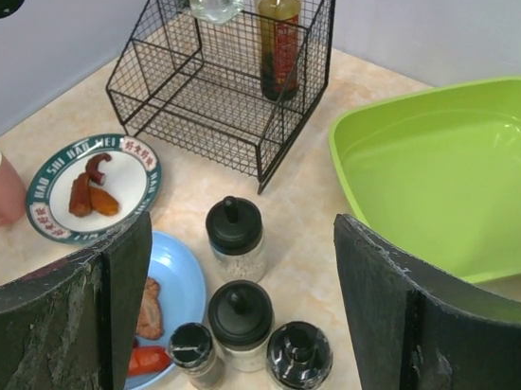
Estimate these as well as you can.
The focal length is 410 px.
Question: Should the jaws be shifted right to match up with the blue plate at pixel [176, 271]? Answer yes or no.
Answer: no

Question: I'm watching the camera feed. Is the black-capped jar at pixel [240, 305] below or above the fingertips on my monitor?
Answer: below

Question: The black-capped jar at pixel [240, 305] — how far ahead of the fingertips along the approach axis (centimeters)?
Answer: roughly 6.3 cm

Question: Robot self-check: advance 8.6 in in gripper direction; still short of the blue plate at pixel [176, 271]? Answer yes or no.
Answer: no

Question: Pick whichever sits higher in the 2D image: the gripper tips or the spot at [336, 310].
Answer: the gripper tips

